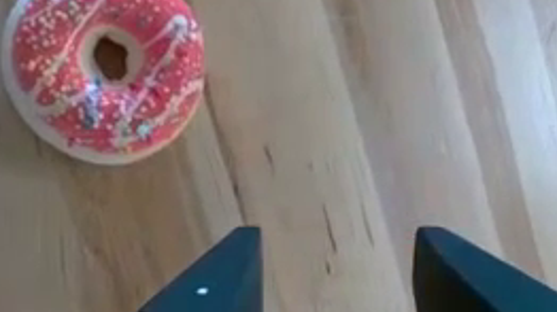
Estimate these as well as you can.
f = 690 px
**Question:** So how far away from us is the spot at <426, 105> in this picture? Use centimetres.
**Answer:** about 23.1 cm

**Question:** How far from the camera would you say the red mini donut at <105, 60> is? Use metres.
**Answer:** about 0.165 m

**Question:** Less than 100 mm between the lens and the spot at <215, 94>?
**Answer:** no

